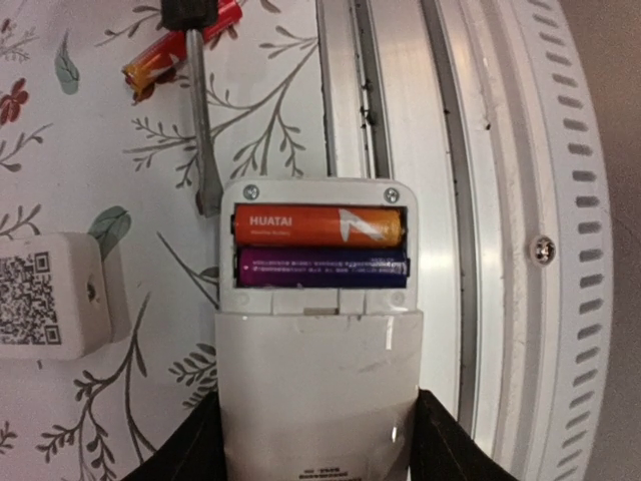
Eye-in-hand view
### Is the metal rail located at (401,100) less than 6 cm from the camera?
no

